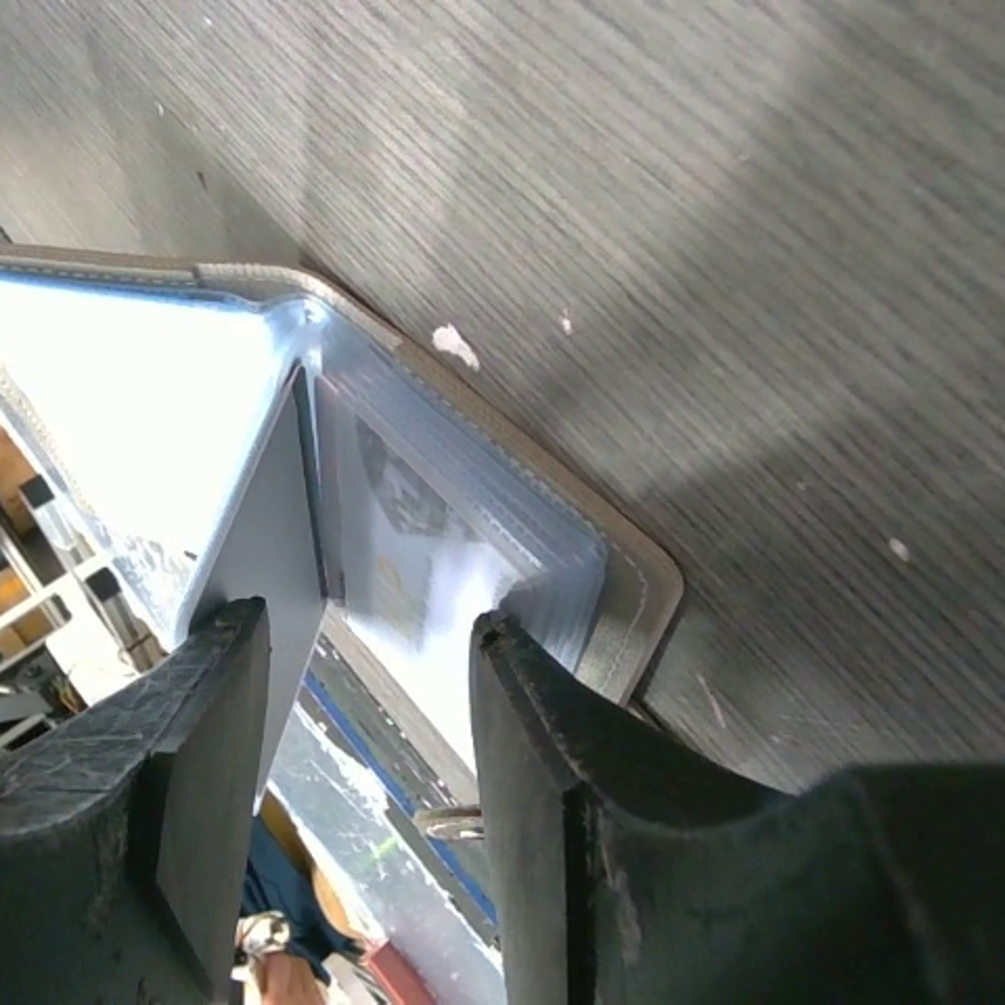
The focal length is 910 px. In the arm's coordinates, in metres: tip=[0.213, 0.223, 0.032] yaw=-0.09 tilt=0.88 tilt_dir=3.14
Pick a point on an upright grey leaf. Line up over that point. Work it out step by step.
Upright grey leaf: pixel (279, 545)
Going straight down, the gripper lands at: (442, 568)
Gap right in the image ≈ -0.027 m
Gap up in the image ≈ -0.009 m (measured parallel to the ground, though from here the point appears above the landing spot)
Image right, in the arm's axes = (cos(yaw), sin(yaw)) = (cos(-0.09), sin(-0.09)) = (0.996, -0.090)
Image up, in the arm's axes = (-sin(yaw), cos(yaw)) = (0.090, 0.996)
Move = gap right × image right + gap up × image up = -0.027 × (0.996, -0.090) + (-0.009) × (0.090, 0.996) = (-0.028, -0.007) m
New position = tip + move = (0.213, 0.223) + (-0.028, -0.007) = (0.185, 0.216) m
Distance to move = √((-0.028)² + (-0.007)²) = 0.029 m
Lined up already (within 0.02 m)? 0.029 ≥ 0.02, so no
